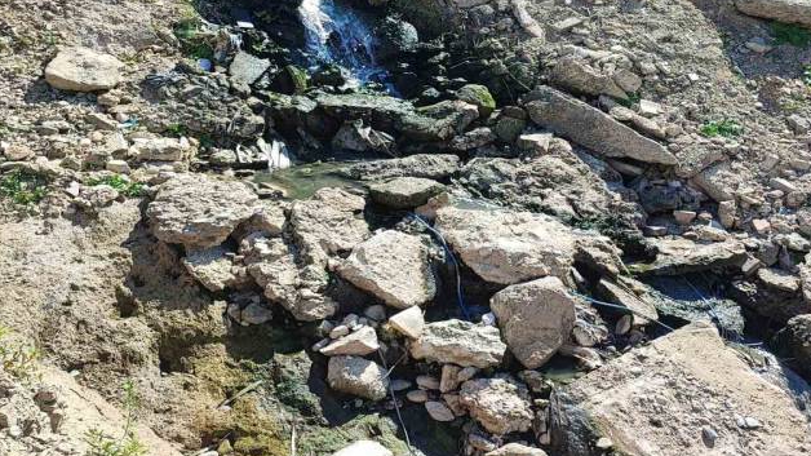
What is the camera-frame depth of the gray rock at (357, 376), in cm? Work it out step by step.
Opposite edges: (326, 368), (388, 385)
True size parallel to the image plane ≈ 32.2 cm
Size in pixels = sqrt((388 - 326)^2 + (385 - 368)^2) = 64 px
Focal length ≈ 870 px
Depth = focal length * true size / size in pixels = 870 * 32.2 / 64 = 437.7 cm
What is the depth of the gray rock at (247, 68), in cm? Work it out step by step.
Opposite edges: (230, 63), (264, 74)
True size parallel to the image plane ≈ 27.2 cm
Size in pixels = sqrt((264 - 230)^2 + (74 - 63)^2) = 36 px
Depth = focal length * true size / size in pixels = 870 * 27.2 / 36 = 657.3 cm
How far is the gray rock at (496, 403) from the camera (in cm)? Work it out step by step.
Opposite edges: (459, 404), (531, 404)
True size parallel to the image plane ≈ 35.9 cm
Size in pixels = 531 - 459 = 72 px
Depth = focal length * true size / size in pixels = 870 * 35.9 / 72 = 433.8 cm
